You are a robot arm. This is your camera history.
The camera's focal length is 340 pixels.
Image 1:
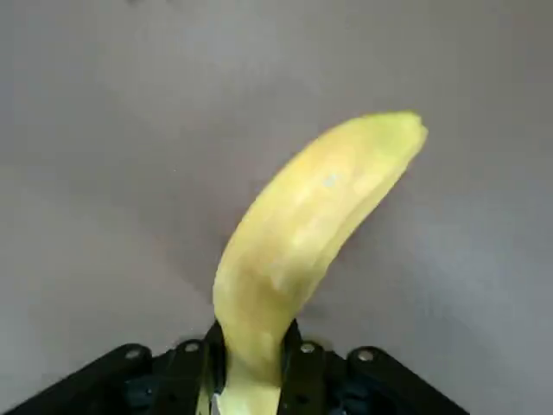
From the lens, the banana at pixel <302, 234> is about 0.13 m away.
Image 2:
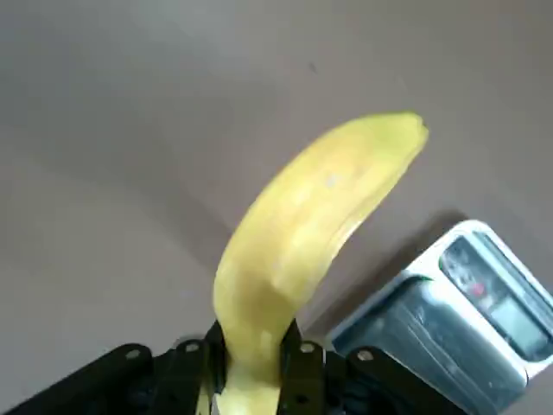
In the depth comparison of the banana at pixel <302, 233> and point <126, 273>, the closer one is the banana at pixel <302, 233>.
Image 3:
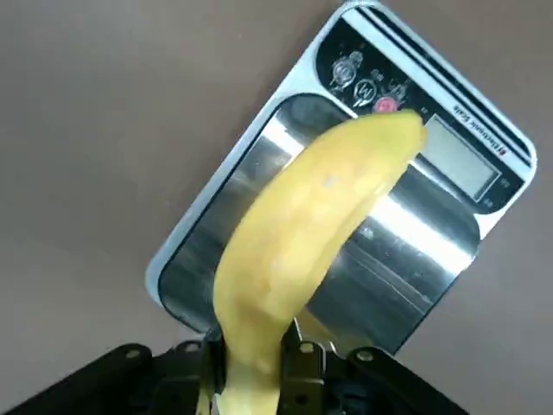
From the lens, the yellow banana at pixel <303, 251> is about 0.13 m away.
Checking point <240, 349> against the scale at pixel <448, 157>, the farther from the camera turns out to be the scale at pixel <448, 157>.
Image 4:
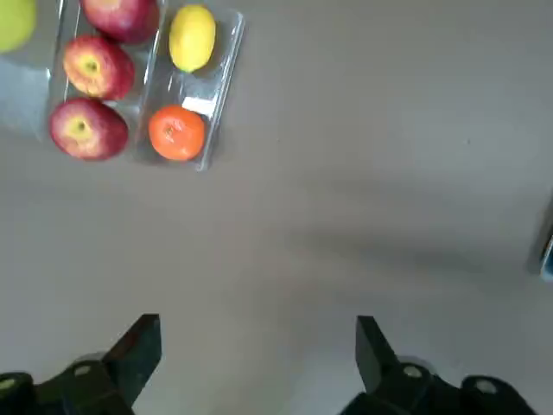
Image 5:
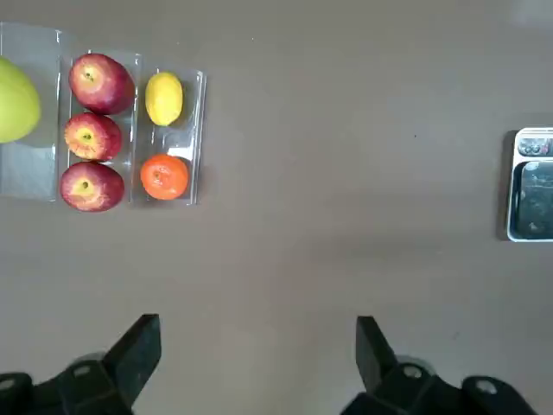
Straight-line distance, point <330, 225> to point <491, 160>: 0.32 m.
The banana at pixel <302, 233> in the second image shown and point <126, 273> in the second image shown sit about 0.23 m from each other.
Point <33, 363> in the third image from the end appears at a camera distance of 0.22 m.
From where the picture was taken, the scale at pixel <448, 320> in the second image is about 0.28 m away.
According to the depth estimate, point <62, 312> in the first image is 0.27 m from the camera.
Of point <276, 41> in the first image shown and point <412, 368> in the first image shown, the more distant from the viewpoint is point <412, 368> in the first image shown.
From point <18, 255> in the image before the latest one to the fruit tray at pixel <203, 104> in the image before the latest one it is 0.41 m.
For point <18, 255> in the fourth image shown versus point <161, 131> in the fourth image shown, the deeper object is point <18, 255> in the fourth image shown.
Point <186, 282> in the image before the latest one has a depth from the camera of 0.58 m.
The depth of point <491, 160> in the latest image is 0.61 m.
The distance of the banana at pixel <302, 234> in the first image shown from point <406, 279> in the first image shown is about 0.15 m.
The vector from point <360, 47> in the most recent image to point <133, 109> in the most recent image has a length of 0.41 m.
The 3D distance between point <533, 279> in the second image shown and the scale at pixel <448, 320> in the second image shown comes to 0.08 m.
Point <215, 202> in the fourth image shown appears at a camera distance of 0.55 m.
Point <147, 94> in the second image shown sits 0.27 m from the camera.
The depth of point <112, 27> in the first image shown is 0.22 m.
